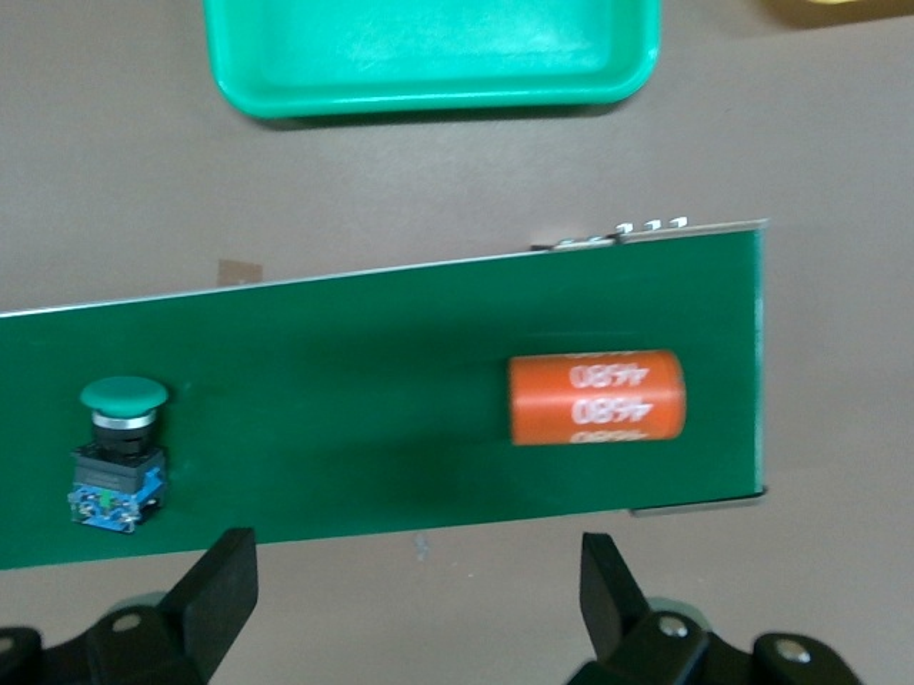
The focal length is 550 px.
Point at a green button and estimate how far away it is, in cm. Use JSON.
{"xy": [119, 396], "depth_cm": 29.4}
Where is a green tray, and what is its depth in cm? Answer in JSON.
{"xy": [287, 57], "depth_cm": 33.1}
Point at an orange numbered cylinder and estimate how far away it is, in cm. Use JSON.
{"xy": [604, 396], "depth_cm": 26.5}
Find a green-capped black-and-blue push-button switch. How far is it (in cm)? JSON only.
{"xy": [119, 481], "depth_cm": 29.4}
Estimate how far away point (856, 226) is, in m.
0.347
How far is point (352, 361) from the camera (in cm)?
29.8
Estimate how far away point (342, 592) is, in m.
0.403
